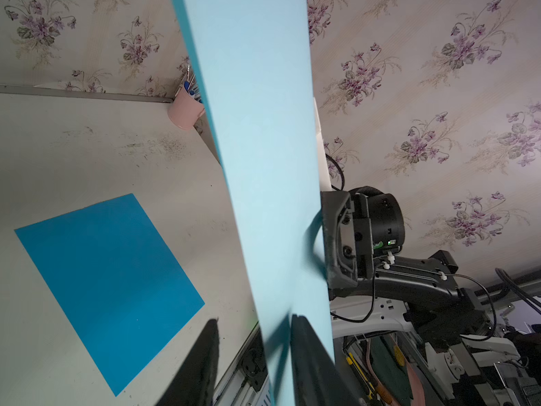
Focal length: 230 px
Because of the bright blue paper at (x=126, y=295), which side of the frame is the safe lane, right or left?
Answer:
right
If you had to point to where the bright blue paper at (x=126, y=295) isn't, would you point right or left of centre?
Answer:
right
